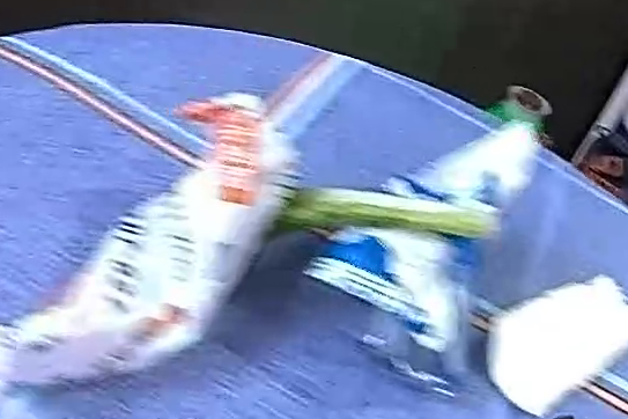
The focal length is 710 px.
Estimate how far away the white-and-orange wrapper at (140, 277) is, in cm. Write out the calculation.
Physical span ≈ 12.7 cm
Endpoints: (42, 385), (277, 129)
Span in the image = √((277 − 42)² + (385 − 129)²) = 348 px
Depth = focal length × physical span ÷ span in the image = 710 × 12.7 ÷ 348 = 25.9 cm
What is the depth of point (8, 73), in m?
0.37
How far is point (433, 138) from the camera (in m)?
0.43
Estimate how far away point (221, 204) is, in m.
0.25
